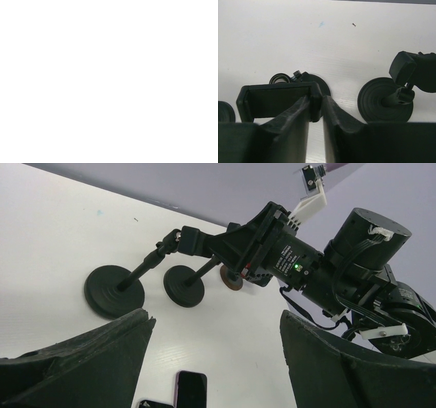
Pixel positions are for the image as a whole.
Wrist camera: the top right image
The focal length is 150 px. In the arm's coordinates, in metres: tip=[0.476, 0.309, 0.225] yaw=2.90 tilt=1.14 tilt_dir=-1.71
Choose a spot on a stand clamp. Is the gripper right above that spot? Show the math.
Stand clamp: at (273, 100)
Where the gripper would land: (316, 97)
Gap right in the image ≈ -0.039 m
Gap up in the image ≈ -0.004 m
Image right, in the arm's axes = (cos(yaw), sin(yaw)) = (cos(2.90), sin(2.90)) = (-0.971, 0.239)
Image up, in the arm's axes = (-sin(yaw), cos(yaw)) = (-0.239, -0.971)
Move = gap right × image right + gap up × image up = -0.039 × (-0.971, 0.239) + (-0.004) × (-0.239, -0.971) = (0.039, -0.005) m
Goal = tip + move = (0.476, 0.309) + (0.039, -0.005) = (0.515, 0.304) m
Length of the move = √(0.039² + (-0.005)²) = 0.039 m
Lined up (within 0.02 m)? 0.039 ≥ 0.02, so no
